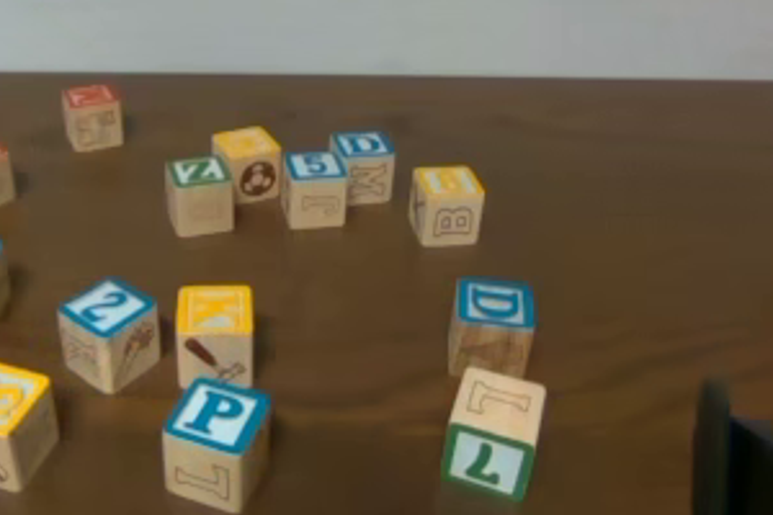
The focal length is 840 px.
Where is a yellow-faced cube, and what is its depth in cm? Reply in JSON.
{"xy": [444, 202], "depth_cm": 42.7}
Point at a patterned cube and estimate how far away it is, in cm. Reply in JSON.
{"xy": [106, 320], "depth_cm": 33.3}
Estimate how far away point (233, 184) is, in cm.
45.1
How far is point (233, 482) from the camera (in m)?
0.28
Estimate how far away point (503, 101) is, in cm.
59.8
